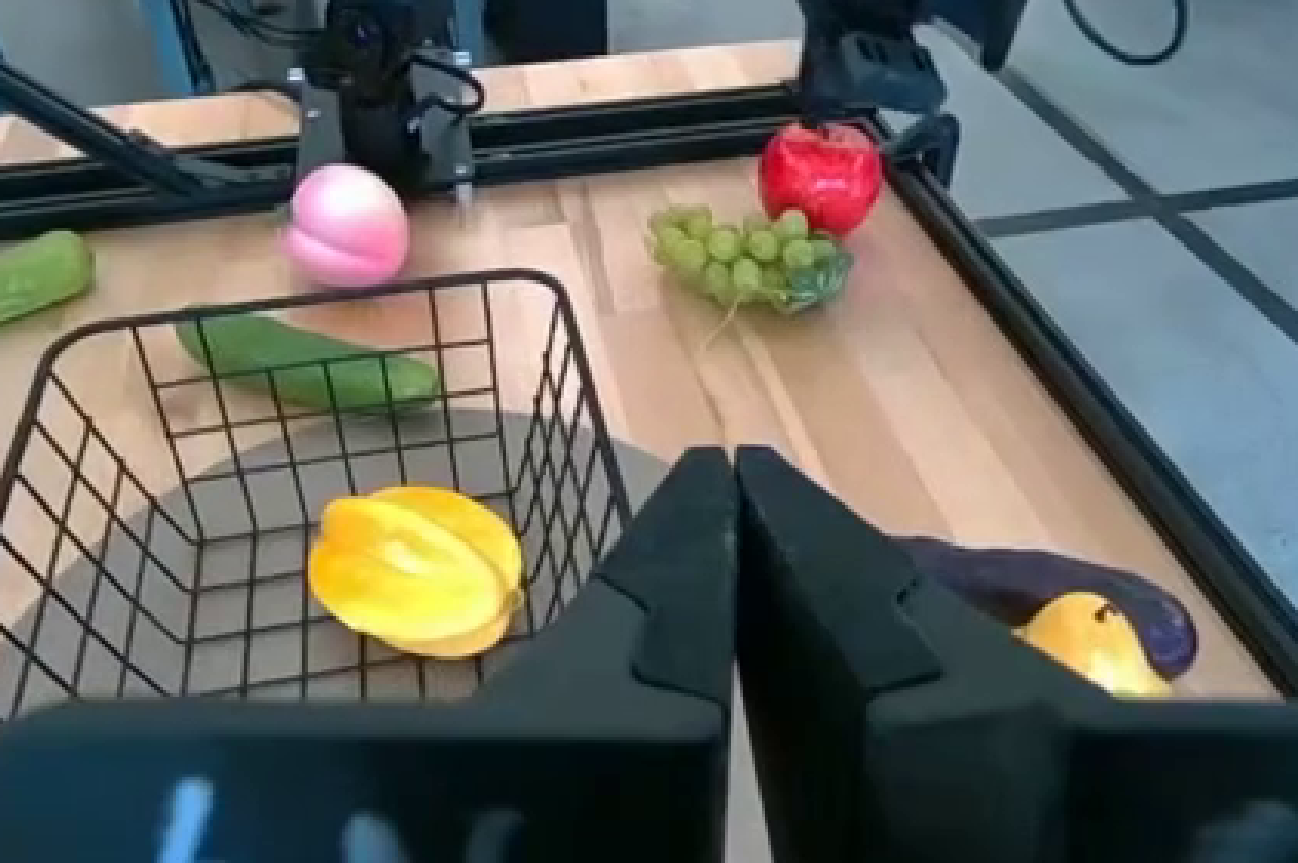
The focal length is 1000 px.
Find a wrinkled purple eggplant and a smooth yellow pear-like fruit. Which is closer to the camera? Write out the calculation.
Wrinkled purple eggplant: pixel (1006, 580), depth ~ 44.3 cm
Smooth yellow pear-like fruit: pixel (1083, 633), depth ~ 36.1 cm
Compare the depths: 36.1 < 44.3
Answer: smooth yellow pear-like fruit
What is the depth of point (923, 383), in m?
0.580
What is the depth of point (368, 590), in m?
0.421
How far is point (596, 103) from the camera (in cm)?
80.6
